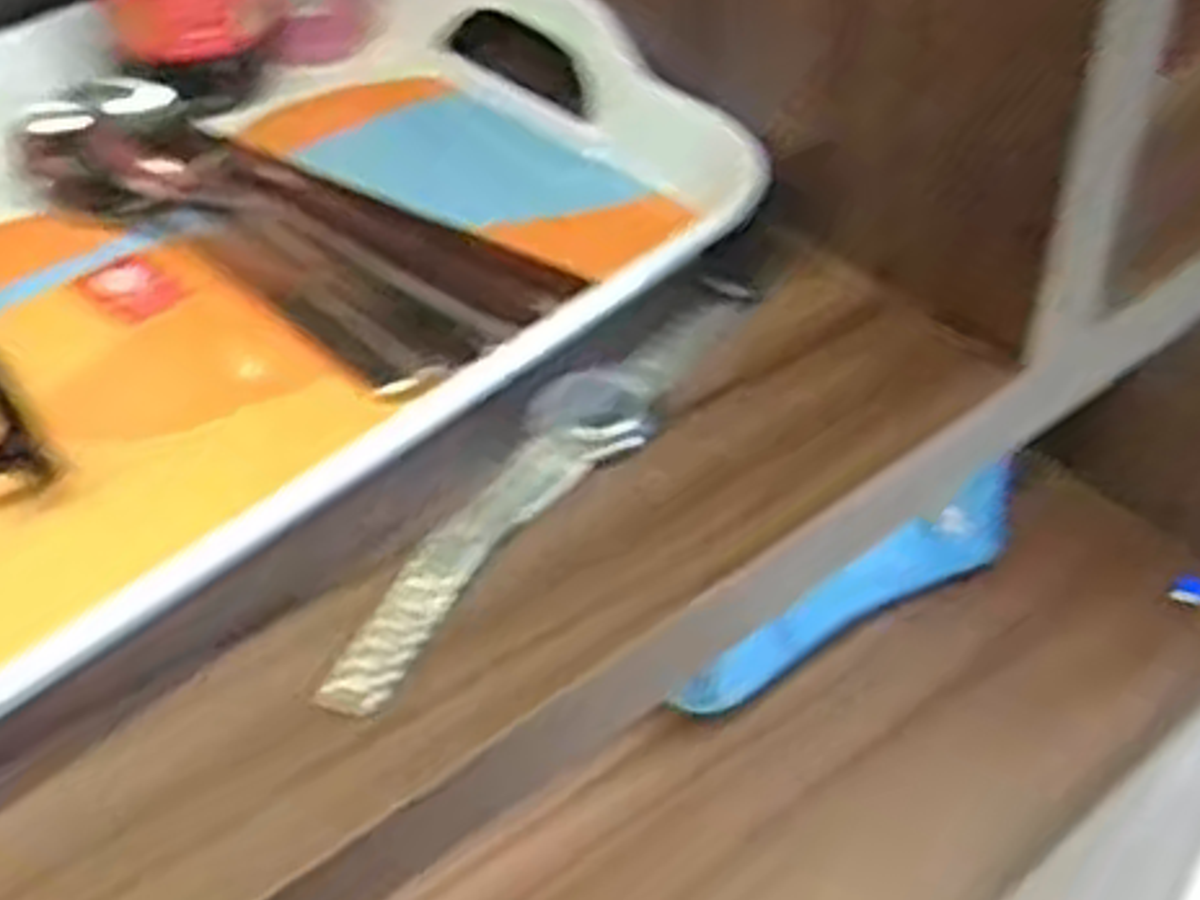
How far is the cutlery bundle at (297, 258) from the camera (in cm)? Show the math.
Endpoints: (16, 123), (499, 343)
True span ≈ 18.1 cm
Apparent span = √((499 − 16)² + (343 − 123)²) = 531 px
Focal length ≈ 1560 px
Distance from the camera = focal length × true span ÷ apparent span = 1560 × 18.1 ÷ 531 = 53.2 cm
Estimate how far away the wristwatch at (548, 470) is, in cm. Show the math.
Endpoints: (725, 282), (312, 701)
True span ≈ 17.6 cm
Apparent span = √((725 − 312)² + (701 − 282)²) = 588 px
Distance from the camera = focal length × true span ÷ apparent span = 1560 × 17.6 ÷ 588 = 46.7 cm
